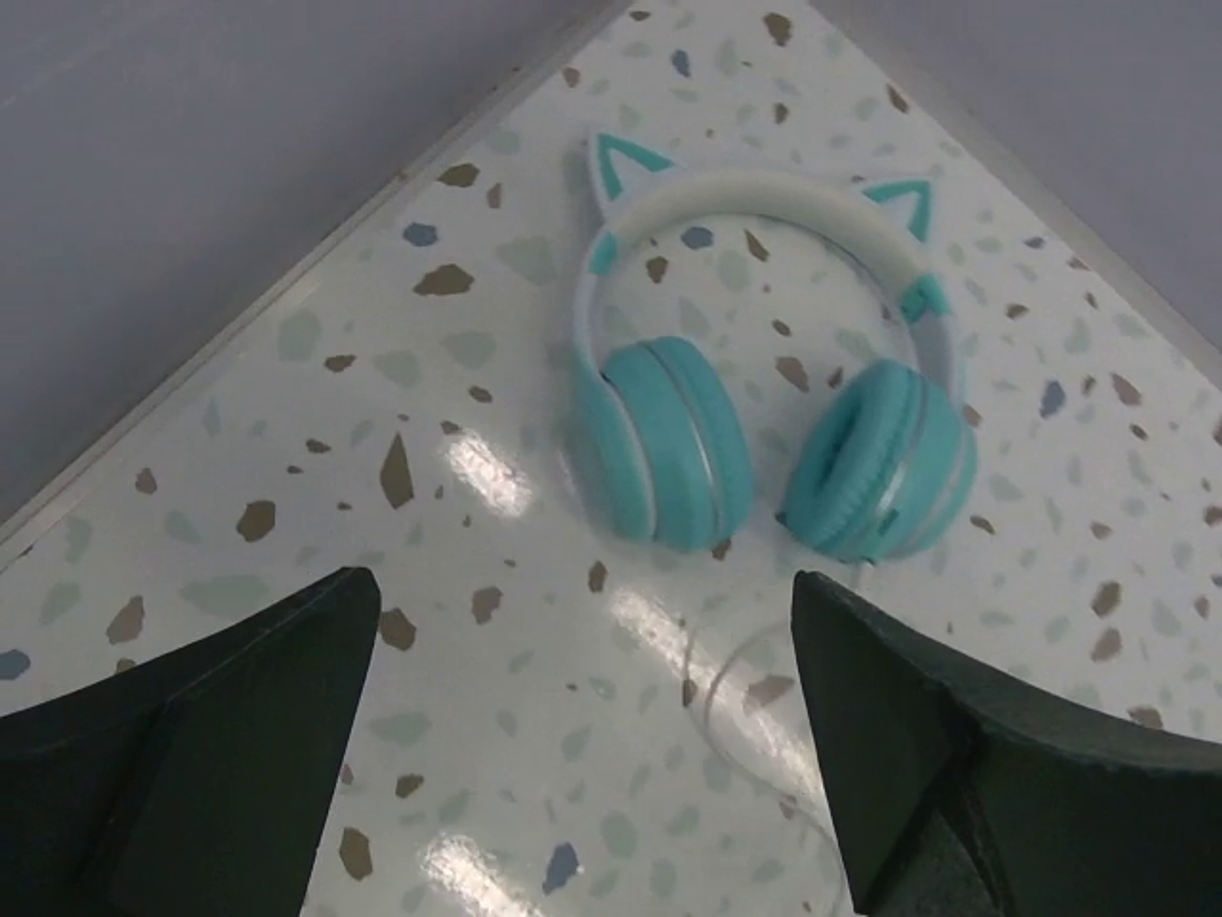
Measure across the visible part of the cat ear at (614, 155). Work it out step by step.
True size ≈ 3.0 cm
Edge pixels: (598, 133), (635, 184)
Apparent size = √((635 − 598)² + (184 − 133)²) = 63 px
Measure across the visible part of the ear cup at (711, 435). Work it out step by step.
True size ≈ 7.5 cm
Edge pixels: (678, 339), (741, 521)
Apparent size = √((741 − 678)² + (521 − 339)²) = 193 px
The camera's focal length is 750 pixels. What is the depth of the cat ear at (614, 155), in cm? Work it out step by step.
Depth = focal length × true size / apparent size = 750 × 3.0 / 63 = 35.7 cm
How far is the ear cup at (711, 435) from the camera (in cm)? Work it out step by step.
Depth = focal length × true size / apparent size = 750 × 7.5 / 193 = 29.1 cm
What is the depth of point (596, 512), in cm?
33.9
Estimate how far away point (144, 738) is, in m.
0.075
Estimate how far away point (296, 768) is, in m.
0.106
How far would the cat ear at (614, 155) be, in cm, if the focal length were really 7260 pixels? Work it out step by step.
Depth = focal length × true size / apparent size = 7260 × 3.0 / 63 = 345.7 cm
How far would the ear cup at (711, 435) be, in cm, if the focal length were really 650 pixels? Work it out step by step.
Depth = focal length × true size / apparent size = 650 × 7.5 / 193 = 25.3 cm
